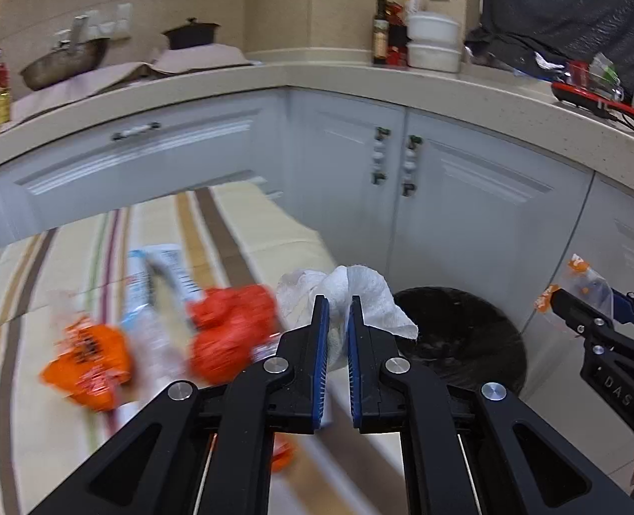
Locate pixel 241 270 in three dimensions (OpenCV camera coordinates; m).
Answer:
(-0.076, 0.013, 0.303)

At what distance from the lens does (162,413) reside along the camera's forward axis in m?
0.063

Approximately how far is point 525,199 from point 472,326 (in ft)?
0.820

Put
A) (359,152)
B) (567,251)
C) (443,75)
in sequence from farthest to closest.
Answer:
1. (443,75)
2. (359,152)
3. (567,251)

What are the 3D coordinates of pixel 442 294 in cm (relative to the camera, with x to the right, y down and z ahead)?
(22.2, 6.9, 51.7)

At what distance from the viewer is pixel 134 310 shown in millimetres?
216

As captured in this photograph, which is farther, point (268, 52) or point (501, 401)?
point (268, 52)

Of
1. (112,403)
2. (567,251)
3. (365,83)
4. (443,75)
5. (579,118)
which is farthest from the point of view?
(443,75)

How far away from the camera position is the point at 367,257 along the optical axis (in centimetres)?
74.5

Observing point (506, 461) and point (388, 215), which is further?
point (388, 215)

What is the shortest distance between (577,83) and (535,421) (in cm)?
94.3

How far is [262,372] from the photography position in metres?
0.078

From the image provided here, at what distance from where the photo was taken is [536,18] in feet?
1.785

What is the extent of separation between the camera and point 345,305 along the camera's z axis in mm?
121

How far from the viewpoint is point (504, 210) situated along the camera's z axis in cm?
40.9

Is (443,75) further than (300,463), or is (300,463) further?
(443,75)

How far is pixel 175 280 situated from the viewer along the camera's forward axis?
24.4 centimetres

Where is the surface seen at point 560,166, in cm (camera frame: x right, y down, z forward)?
(32.6, -11.6, 30.5)

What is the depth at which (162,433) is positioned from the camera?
57mm

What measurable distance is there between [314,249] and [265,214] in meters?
0.101

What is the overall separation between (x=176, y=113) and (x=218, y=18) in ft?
2.328

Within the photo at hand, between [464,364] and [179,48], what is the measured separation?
1.073 meters

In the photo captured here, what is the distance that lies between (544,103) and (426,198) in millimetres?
288
